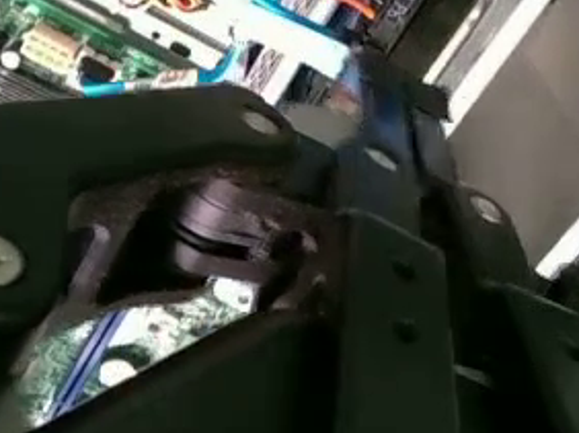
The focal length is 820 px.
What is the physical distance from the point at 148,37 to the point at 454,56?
0.18 meters

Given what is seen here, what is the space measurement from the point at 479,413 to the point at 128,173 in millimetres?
48

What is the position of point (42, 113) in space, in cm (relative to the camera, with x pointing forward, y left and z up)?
(9.2, 2.8, 1.2)

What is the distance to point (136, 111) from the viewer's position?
0.330ft

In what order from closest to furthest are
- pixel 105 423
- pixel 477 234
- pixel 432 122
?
1. pixel 105 423
2. pixel 477 234
3. pixel 432 122

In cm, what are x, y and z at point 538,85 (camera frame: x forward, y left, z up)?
(29.7, -9.3, 4.9)

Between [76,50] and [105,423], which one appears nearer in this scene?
[105,423]

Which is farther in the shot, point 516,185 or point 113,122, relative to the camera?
point 516,185

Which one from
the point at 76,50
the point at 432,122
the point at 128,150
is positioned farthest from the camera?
the point at 76,50

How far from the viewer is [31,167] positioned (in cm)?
8.4

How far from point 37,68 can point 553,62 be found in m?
0.20

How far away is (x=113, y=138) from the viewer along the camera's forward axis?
0.09 meters

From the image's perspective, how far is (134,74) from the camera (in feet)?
1.11

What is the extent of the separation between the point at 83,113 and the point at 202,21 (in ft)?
0.81

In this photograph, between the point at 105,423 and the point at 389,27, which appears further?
the point at 389,27

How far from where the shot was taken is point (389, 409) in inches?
2.97

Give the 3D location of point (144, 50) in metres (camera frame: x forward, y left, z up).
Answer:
(0.337, 0.060, 0.069)

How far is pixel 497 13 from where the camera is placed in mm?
182

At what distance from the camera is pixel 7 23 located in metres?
0.33

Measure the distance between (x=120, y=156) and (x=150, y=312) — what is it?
0.32 m

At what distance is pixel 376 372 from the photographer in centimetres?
7.9

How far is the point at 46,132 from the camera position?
0.294 ft
